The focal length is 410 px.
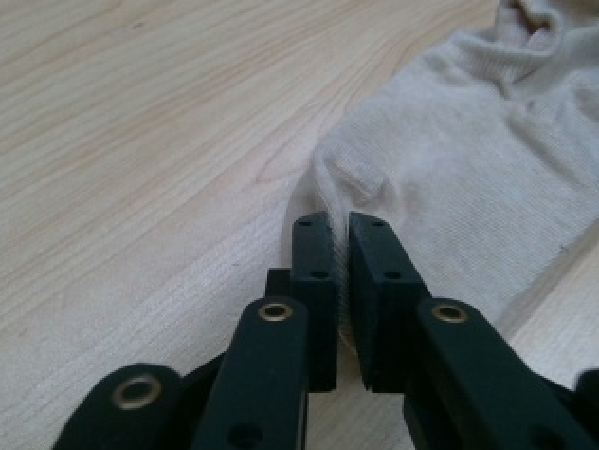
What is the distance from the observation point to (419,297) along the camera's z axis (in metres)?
0.075

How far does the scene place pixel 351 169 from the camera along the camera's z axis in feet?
0.387

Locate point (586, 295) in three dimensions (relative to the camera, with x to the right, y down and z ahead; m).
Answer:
(0.093, 0.023, 0.133)

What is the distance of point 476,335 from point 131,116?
15.1 centimetres

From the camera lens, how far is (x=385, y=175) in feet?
0.400

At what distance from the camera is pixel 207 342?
12.2 cm

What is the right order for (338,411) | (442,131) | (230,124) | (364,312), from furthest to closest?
1. (230,124)
2. (442,131)
3. (338,411)
4. (364,312)

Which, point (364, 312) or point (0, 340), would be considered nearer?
point (364, 312)

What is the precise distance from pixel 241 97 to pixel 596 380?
15.1 cm

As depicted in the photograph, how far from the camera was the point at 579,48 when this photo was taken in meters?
0.164

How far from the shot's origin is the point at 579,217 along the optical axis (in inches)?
4.63

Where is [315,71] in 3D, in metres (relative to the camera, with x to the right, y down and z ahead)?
(0.007, -0.068, 0.181)

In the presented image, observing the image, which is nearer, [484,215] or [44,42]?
[484,215]

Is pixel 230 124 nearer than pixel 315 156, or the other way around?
pixel 315 156

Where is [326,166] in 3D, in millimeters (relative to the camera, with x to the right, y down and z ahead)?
(8, -17, 119)

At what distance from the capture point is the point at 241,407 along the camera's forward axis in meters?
0.052

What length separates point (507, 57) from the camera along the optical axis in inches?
6.26

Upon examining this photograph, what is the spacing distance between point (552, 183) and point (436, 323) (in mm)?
86

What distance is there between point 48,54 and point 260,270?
0.469 feet

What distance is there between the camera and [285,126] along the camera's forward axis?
16.4 centimetres

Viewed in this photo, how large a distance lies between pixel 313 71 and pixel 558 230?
117mm

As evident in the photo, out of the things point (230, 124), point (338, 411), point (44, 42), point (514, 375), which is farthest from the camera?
point (44, 42)

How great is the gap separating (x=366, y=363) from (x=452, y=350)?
0.023 metres
